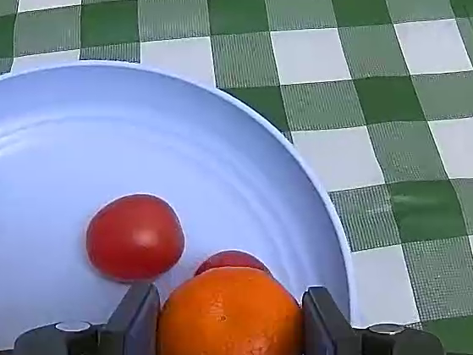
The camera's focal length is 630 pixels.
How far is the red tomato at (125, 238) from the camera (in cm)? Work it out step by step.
Real size ≈ 3.6 cm
Opposite edges: (85, 238), (184, 238)
Apparent size = 184 − 85 = 99 px
Depth = focal length × real size ÷ apparent size = 630 × 3.6 ÷ 99 = 22.9 cm
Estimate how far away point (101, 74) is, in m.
0.257
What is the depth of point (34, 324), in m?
0.219
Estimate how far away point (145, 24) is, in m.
0.301
